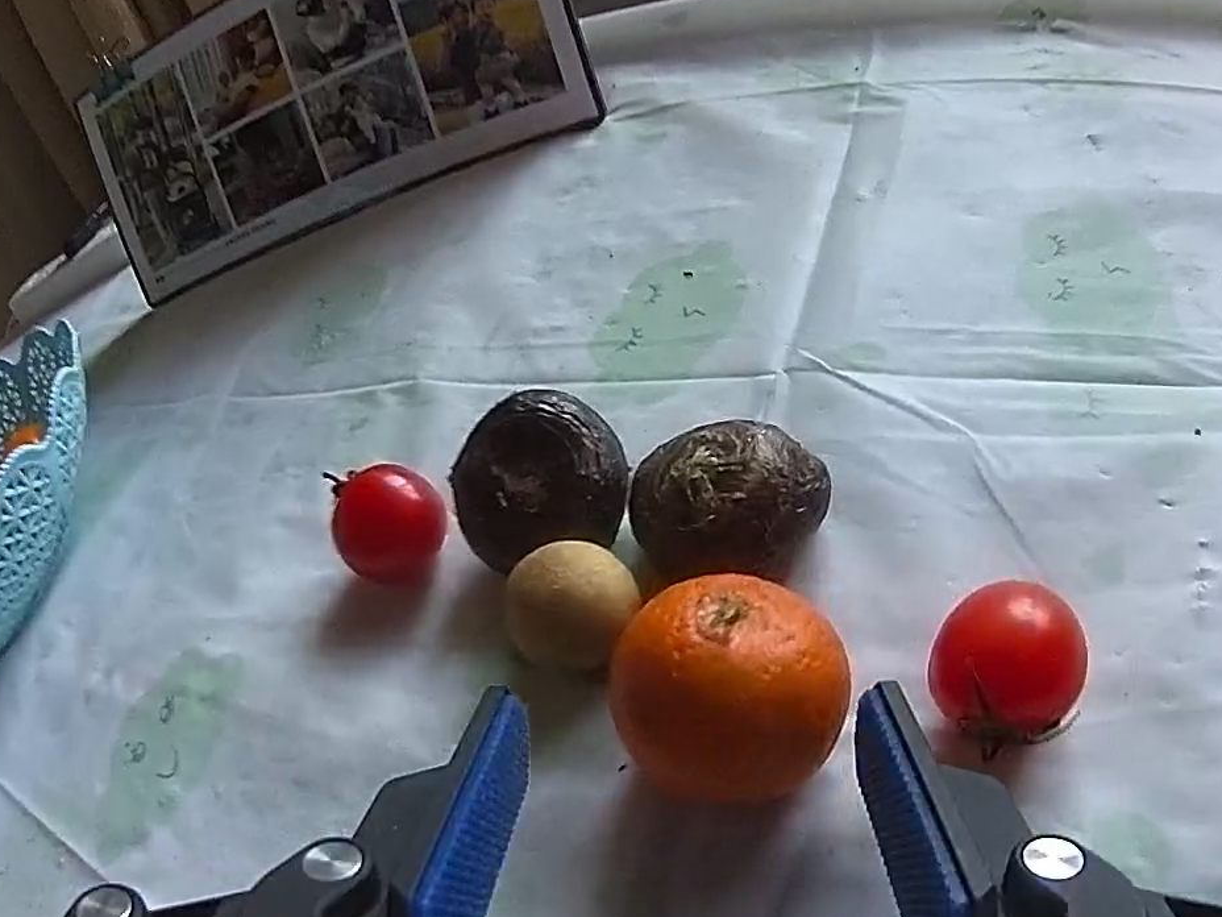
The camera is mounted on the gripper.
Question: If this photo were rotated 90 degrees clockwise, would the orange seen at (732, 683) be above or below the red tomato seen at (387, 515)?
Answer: Below.

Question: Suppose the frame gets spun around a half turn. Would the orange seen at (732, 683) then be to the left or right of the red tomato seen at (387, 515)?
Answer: Left.

